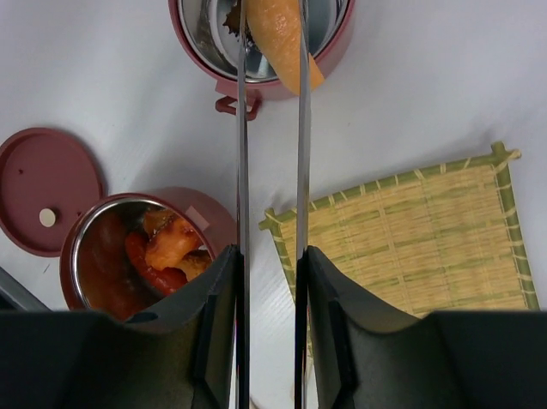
In this picture, how far from the camera is pixel (x=48, y=43), in centimeters? 35.7
Pixel (x=53, y=122) to pixel (x=355, y=268), how far, in centimeters? 35.9
Find the depth of pixel (x=197, y=371). Answer in centimeters. 7.0
Please report the distance between the lens and pixel (x=451, y=195). Answer in centimeters. 29.2
Estimate the depth separation of pixel (x=53, y=122) relative to pixel (x=409, y=173). Answer in centimeters. 7.5
Is the separation between pixel (x=355, y=268) and the camera under 70cm? (yes/no) Yes.
